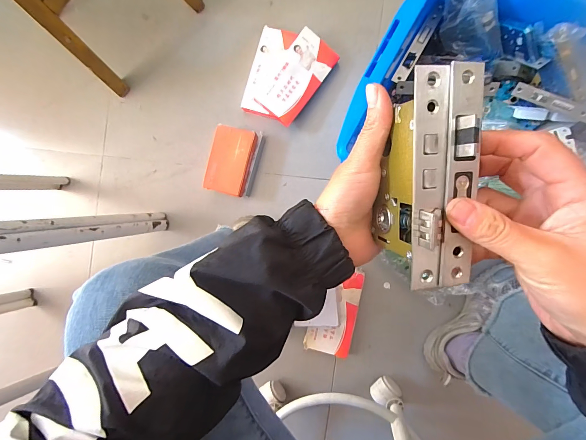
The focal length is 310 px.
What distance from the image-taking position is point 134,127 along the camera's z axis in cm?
72.1

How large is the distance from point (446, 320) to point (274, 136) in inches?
20.07

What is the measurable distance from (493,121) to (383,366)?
0.51 m

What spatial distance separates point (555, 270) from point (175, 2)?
85.1 centimetres

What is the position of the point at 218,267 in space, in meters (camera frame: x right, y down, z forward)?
(-0.045, 0.029, 0.187)

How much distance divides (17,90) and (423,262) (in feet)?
3.50

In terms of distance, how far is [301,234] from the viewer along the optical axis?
20.3cm

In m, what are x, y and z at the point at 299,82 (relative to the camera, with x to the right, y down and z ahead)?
(0.013, -0.274, 0.614)

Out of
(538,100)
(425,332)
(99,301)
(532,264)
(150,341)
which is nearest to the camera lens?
(532,264)

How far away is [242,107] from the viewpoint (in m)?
0.66

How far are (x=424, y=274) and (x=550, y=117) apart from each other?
0.54m

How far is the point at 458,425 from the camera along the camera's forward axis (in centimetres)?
61.9

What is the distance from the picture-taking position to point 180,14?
27.44 inches

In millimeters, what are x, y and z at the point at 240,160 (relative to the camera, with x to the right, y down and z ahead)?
(-107, -121, 625)

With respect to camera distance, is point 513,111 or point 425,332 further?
point 425,332

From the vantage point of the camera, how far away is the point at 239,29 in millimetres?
666

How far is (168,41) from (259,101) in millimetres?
298

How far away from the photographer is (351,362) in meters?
0.65

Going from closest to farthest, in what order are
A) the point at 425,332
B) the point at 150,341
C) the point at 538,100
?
the point at 150,341, the point at 538,100, the point at 425,332

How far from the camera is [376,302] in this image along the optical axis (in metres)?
0.63

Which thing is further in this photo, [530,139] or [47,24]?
[47,24]

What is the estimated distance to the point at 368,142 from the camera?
0.20 metres

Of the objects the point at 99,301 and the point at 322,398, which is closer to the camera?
the point at 99,301
